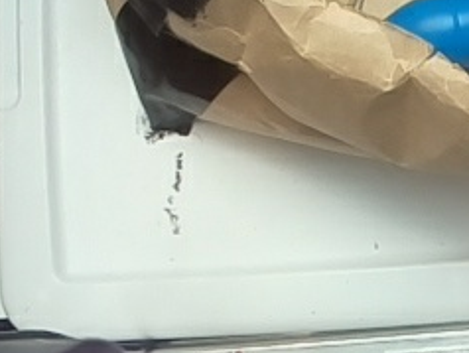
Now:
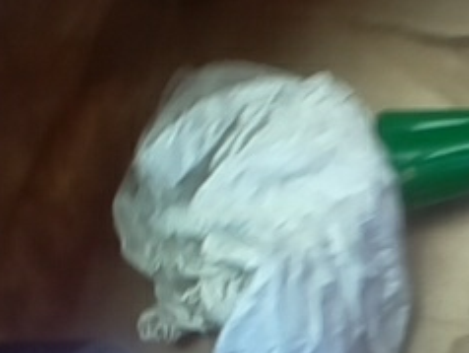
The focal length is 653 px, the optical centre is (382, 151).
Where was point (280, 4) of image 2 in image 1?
out of view
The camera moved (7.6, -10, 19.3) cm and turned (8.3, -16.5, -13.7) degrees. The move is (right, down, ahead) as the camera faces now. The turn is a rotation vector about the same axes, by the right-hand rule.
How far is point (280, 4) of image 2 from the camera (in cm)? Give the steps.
In image 1: out of view, so can't triangulate
Estimated depth ~ 14.2 cm
